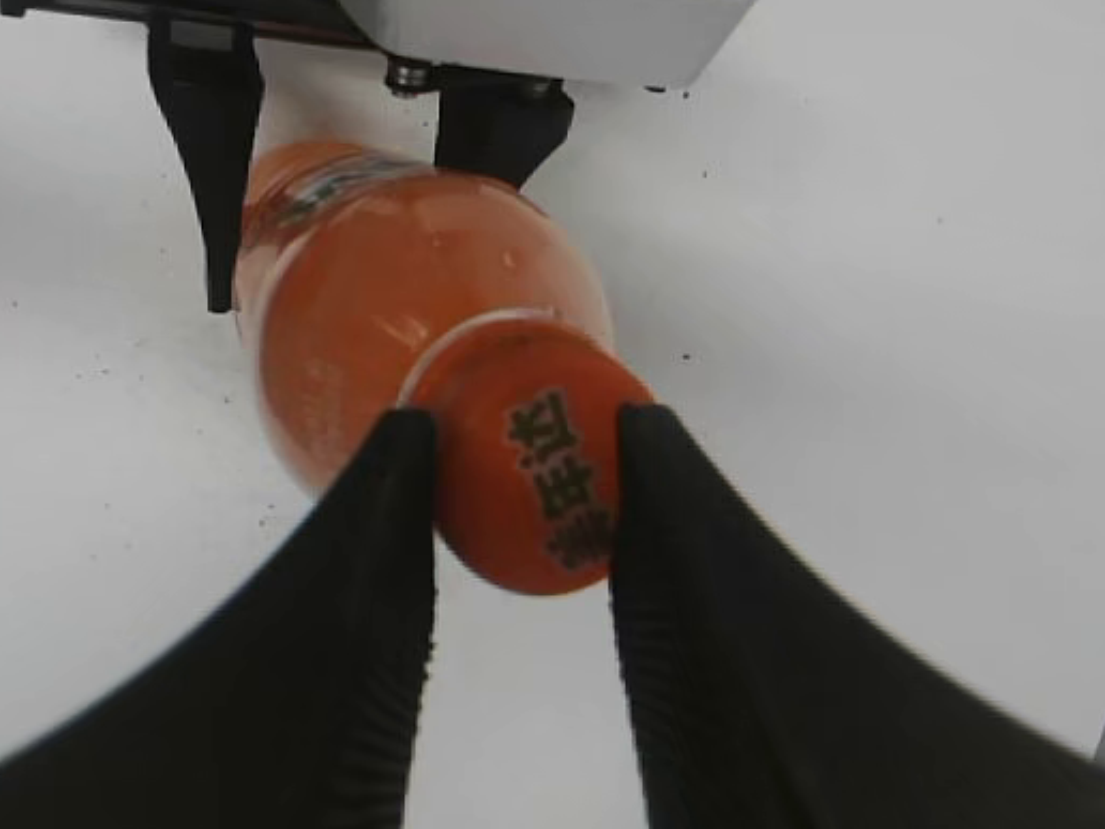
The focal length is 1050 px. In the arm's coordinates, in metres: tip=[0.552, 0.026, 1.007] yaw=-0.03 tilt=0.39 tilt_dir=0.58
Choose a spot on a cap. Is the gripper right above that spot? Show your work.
Cap: pixel (534, 487)
Going straight down, the gripper lands at: (527, 496)
Offset right in the image ≈ -0.001 m
Offset up in the image ≈ 0.003 m
Image right, in the arm's axes = (cos(yaw), sin(yaw)) = (cos(-0.03), sin(-0.03)) = (1.000, -0.030)
Image up, in the arm's axes = (-sin(yaw), cos(yaw)) = (0.030, 1.000)
Move = offset right * image right + offset up * image up = -0.001 * (1.000, -0.030) + 0.003 * (0.030, 1.000) = (-0.001, 0.003) m
New position = tip + move = (0.552, 0.026) + (-0.001, 0.003) = (0.551, 0.029) m
Length of the move = sqrt((-0.001)^2 + 0.003^2) = 0.003 m
Lined up (within 0.02 m)? 0.003 < 0.02, so yes
